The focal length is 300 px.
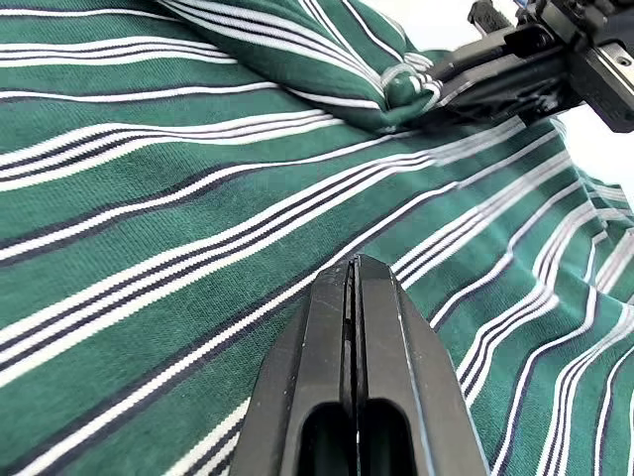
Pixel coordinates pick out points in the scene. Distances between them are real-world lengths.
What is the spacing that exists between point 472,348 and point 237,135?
0.123m

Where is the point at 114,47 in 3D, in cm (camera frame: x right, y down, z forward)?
(-8.6, -8.3, 11.9)

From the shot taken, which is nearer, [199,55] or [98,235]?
[98,235]

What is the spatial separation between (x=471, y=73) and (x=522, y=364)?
5.44 inches

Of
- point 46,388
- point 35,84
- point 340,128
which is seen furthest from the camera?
point 340,128

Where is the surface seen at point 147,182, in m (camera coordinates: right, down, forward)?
(-0.059, -0.023, 0.099)

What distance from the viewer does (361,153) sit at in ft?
0.462

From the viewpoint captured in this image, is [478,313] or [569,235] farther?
[569,235]

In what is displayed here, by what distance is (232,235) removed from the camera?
4.01 inches

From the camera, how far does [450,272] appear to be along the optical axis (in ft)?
0.404

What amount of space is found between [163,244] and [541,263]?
0.168 metres

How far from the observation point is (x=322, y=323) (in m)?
0.067

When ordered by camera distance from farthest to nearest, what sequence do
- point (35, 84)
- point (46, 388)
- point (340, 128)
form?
point (340, 128) > point (35, 84) > point (46, 388)

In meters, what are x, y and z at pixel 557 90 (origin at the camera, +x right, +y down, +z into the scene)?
(0.125, -0.089, 0.163)

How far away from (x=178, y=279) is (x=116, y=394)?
3.2cm

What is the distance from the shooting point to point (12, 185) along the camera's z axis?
0.082 m

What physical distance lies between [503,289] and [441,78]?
0.111 meters

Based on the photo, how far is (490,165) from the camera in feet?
0.566

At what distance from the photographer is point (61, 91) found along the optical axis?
104 mm

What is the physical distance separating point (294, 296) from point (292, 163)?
5.9 cm

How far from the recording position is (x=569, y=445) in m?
0.105

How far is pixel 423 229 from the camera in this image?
0.129 m
